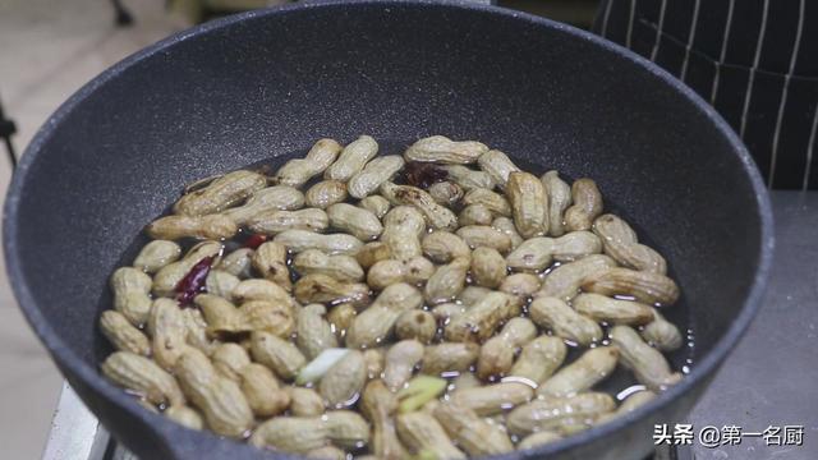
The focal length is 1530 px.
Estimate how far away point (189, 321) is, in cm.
68.7
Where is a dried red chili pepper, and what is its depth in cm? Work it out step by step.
Pixel: (193, 281)
Edges: (179, 304), (211, 256)
Size in pixels = √((211 − 179)² + (304 − 256)²) = 58 px
True size ≈ 2.7 cm
Depth = focal length × true size / size in pixels = 1530 × 2.7 / 58 = 71.2 cm
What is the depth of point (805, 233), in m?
0.861
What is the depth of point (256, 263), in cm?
72.4
